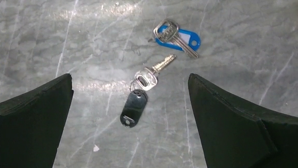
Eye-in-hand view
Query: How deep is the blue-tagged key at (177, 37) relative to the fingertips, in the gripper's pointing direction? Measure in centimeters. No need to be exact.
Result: Approximately 7 cm
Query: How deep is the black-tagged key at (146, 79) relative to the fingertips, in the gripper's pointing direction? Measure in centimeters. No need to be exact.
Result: Approximately 4 cm
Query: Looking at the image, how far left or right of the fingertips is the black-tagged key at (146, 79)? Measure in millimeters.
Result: Right 16 mm
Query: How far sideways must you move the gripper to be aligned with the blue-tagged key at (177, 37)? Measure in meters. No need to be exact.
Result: Right 0.05 m
